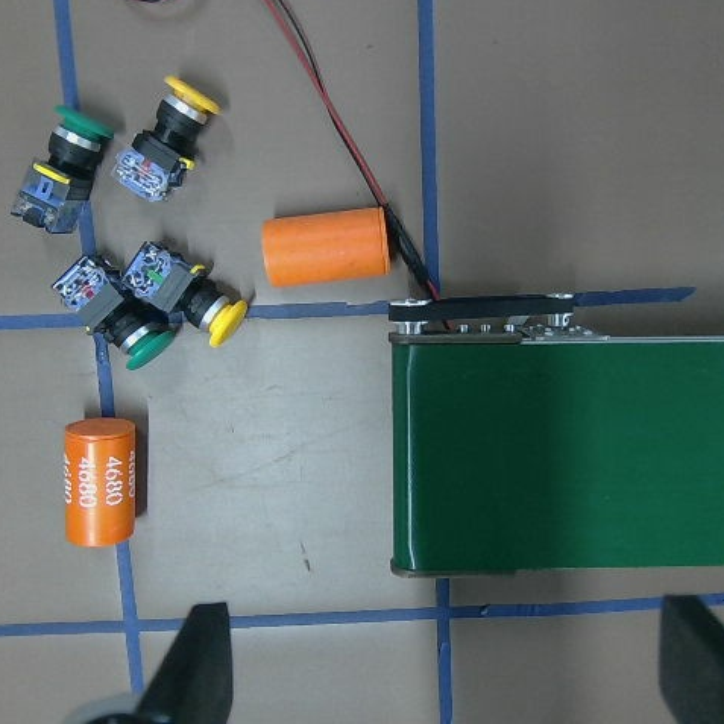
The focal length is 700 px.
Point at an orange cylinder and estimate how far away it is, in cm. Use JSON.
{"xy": [99, 443], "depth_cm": 47.9}
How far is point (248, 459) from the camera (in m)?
0.52
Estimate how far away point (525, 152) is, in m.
0.48
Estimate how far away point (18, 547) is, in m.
0.53
